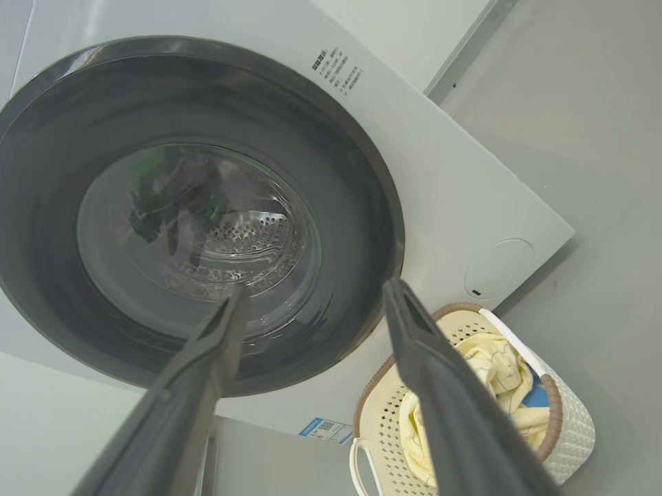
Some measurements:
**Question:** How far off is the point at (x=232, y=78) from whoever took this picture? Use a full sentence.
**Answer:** From the lens, the point at (x=232, y=78) is about 11 inches away.

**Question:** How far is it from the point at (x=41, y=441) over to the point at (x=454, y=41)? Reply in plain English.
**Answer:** Straight-line distance, the point at (x=41, y=441) to the point at (x=454, y=41): 62 inches.

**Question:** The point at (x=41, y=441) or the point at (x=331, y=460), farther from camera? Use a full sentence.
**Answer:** Measured from the camera, the farther of the point at (x=41, y=441) and the point at (x=331, y=460) is the point at (x=41, y=441).

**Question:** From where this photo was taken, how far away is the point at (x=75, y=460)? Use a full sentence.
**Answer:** In camera coordinates, the point at (x=75, y=460) has a depth of 37 inches.

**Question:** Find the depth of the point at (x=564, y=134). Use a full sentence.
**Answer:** The estimated depth of the point at (x=564, y=134) from the camera is 24 inches.

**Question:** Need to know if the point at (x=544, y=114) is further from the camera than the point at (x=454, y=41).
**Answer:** no

